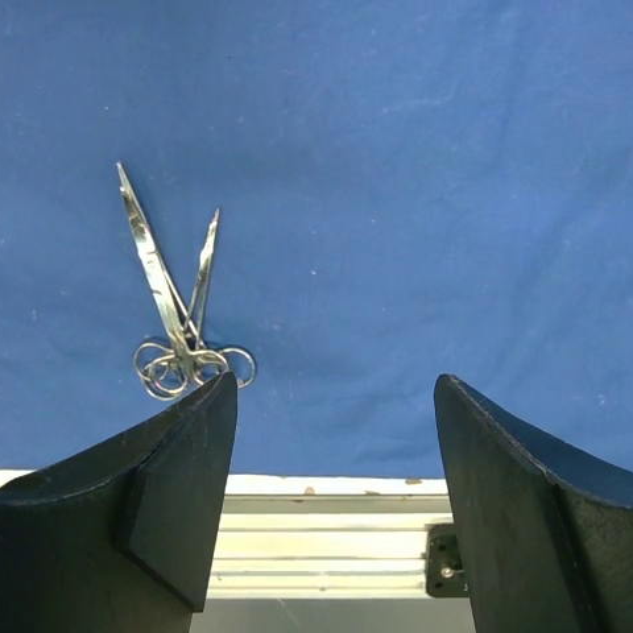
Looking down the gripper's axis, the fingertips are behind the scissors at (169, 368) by 11.7cm.
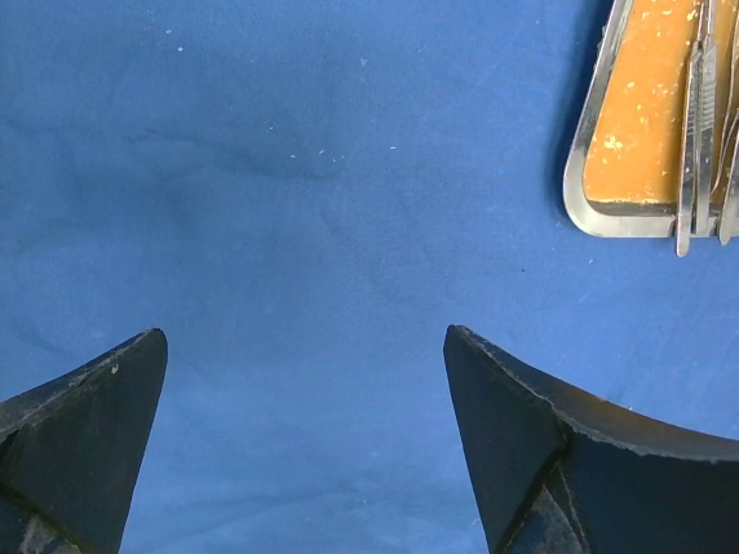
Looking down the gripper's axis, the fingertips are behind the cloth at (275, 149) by 8.1cm.
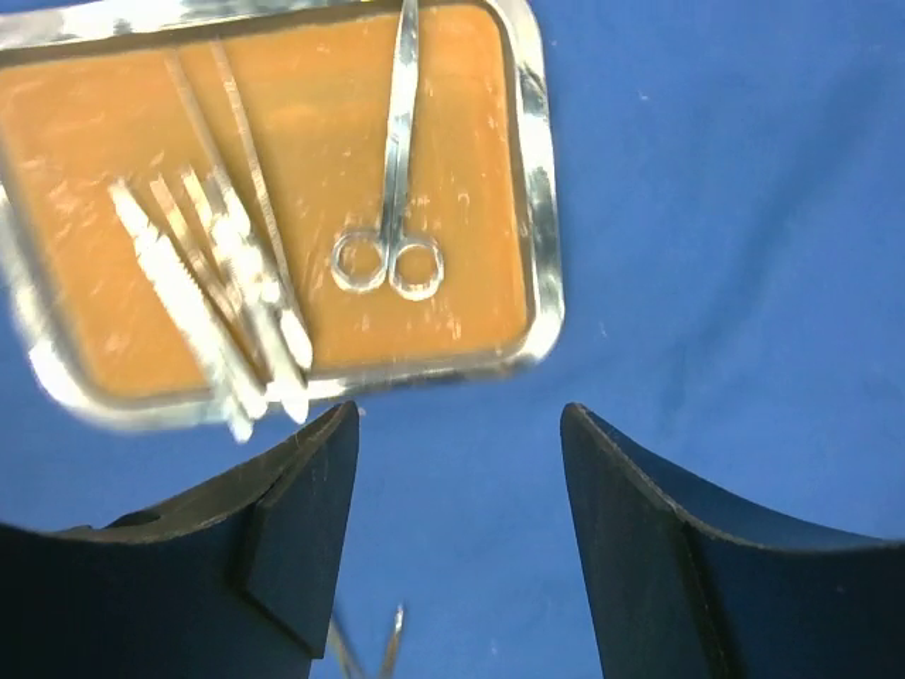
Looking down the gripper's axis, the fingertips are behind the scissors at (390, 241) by 12.7cm.
